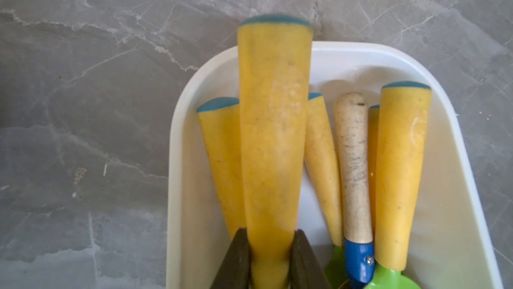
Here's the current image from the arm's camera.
1. From the hand camera, give the shovel at 274,150's vertical offset from the gripper centerline.
1: down by 4.9 cm
2: up by 4.9 cm
2
2. how far in front of the tool tip is the blue collar at 359,261, along the approach
1: 3.1 cm
2: 1.9 cm
2
3. Must the jaws be moved left so they line up with the blue collar at 359,261?
1: No
2: Yes
1
4. Which way, and how far, should the hand shift sideways to be centered on the shovel at 274,150?
Right by 0.3 cm.
5. For pointing straight at the blue collar at 359,261, is the needed shift up or down in the camera frame?
1: down
2: up
1
